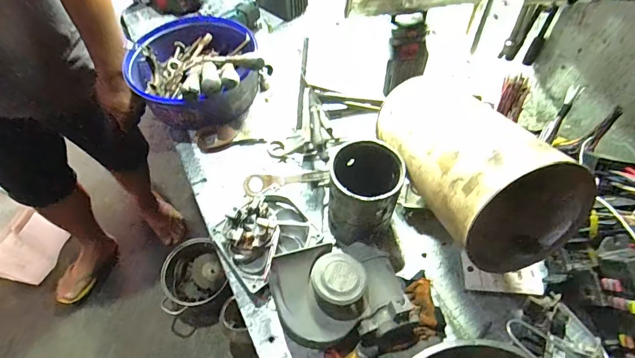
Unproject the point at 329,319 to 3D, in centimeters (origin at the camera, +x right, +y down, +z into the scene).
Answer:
(1.3, 15.4, 40.4)

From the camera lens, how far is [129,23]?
84.4 cm

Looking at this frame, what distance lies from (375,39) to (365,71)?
10.3cm

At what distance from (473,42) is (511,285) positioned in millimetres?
466

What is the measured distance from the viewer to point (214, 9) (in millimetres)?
758

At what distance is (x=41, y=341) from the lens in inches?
53.22

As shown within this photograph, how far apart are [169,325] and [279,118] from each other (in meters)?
0.997

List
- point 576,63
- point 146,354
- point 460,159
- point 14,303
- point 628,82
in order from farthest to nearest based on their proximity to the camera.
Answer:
point 14,303
point 146,354
point 576,63
point 628,82
point 460,159

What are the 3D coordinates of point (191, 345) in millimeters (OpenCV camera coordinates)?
(-444, 587, 1298)

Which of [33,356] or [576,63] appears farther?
[33,356]

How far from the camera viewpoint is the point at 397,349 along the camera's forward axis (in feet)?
1.399

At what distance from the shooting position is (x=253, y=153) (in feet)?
2.019

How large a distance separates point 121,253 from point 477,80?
137.7 centimetres

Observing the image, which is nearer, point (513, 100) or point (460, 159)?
point (460, 159)

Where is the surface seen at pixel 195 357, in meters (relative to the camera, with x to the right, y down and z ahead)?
(-0.426, 0.624, 1.287)

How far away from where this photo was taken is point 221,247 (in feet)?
1.654

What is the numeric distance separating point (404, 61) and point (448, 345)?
445 mm

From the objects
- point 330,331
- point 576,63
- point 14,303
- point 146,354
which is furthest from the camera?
point 14,303

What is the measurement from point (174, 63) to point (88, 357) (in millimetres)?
1147

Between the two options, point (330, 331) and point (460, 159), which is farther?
point (330, 331)

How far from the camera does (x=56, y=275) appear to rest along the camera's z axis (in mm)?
1438

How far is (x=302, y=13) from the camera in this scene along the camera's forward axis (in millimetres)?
850

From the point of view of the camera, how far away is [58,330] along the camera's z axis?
1352 millimetres
